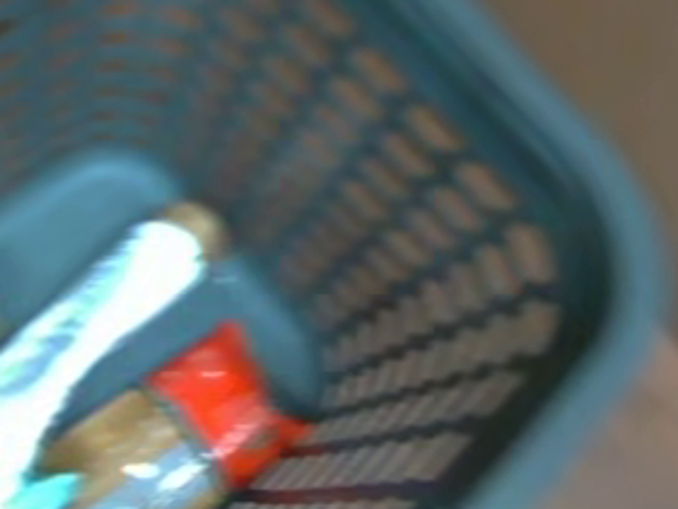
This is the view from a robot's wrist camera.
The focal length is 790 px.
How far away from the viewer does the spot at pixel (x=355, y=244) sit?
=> Close to 431 millimetres.
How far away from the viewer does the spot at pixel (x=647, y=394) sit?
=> Roughly 647 millimetres from the viewpoint.
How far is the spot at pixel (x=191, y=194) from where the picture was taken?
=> Maybe 515 millimetres.
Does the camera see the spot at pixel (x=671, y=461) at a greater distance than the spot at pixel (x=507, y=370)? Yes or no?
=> Yes
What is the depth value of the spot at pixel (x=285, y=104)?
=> 401 millimetres.
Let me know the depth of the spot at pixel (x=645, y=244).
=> It's about 304 millimetres away.
